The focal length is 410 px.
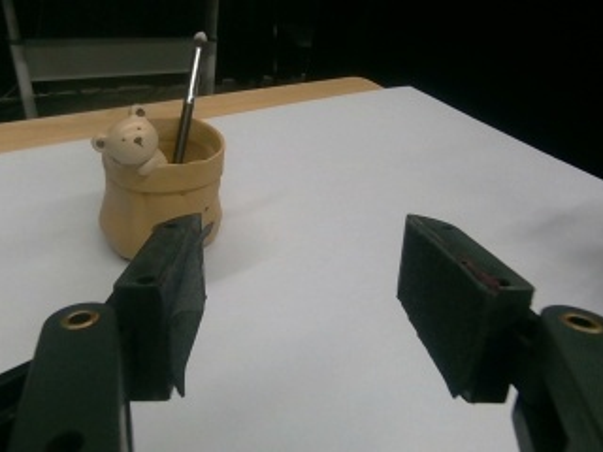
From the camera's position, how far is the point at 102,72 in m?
1.557

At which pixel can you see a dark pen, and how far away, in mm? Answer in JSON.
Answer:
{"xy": [189, 96], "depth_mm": 283}

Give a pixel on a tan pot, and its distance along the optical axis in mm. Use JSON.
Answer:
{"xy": [164, 189], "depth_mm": 242}

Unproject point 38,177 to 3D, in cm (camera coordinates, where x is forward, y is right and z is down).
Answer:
(32.0, -21.8, -4.0)

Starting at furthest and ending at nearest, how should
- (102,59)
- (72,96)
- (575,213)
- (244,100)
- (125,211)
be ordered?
(72,96) > (102,59) > (244,100) > (575,213) > (125,211)

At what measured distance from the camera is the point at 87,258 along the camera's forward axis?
0.869 ft

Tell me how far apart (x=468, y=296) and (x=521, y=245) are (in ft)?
1.172

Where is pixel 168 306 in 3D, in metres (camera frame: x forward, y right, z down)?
(0.072, -0.024, 0.015)

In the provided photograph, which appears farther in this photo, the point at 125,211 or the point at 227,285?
the point at 227,285

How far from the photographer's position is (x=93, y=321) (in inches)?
2.53

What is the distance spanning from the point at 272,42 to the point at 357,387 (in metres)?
2.416

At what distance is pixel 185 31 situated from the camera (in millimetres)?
1682

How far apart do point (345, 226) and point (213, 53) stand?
160.4cm

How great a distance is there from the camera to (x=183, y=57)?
1.739 meters

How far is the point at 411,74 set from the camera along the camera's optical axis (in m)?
1.090

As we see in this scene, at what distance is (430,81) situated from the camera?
1.038 m

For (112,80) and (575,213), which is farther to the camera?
(112,80)

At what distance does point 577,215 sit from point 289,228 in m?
0.323

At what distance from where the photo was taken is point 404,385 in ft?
0.808
